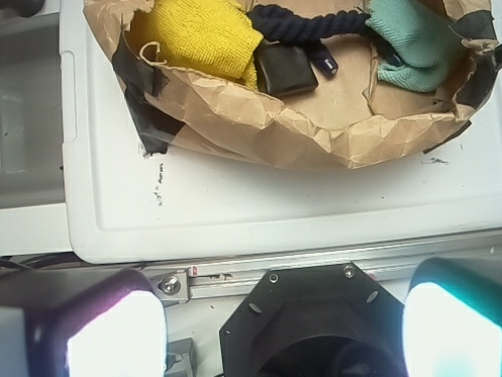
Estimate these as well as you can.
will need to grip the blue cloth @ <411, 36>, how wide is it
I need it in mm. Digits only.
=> 79
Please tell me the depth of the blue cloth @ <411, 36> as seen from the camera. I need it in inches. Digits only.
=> 10.2
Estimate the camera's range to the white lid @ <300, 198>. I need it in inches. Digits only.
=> 10.8
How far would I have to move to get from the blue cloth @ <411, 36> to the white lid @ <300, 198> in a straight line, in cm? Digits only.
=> 15.7
